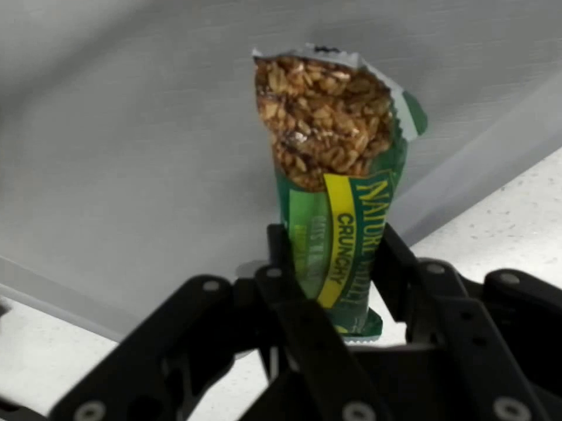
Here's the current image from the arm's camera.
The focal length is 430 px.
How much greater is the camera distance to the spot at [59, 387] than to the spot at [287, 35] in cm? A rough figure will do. 24 centimeters.
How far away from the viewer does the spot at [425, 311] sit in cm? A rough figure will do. 11 centimeters.
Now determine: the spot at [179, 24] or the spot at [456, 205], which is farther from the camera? The spot at [456, 205].
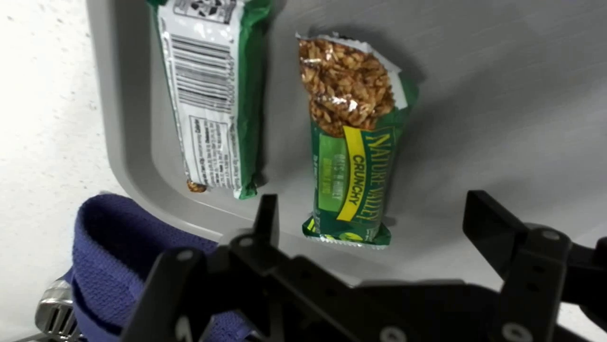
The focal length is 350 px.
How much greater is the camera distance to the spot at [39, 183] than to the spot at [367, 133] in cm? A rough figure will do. 12 centimeters.
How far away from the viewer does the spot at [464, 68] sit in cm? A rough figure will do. 15 centimeters.
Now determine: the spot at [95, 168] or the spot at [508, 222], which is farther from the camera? The spot at [95, 168].
